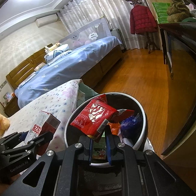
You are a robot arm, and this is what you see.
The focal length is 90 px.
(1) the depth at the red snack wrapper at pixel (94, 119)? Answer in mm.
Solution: 99
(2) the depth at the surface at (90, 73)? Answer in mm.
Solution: 1064
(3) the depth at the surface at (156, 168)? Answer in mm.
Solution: 44
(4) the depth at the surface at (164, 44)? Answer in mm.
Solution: 816
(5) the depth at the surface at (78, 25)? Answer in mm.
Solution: 2318
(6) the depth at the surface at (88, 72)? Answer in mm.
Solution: 1039
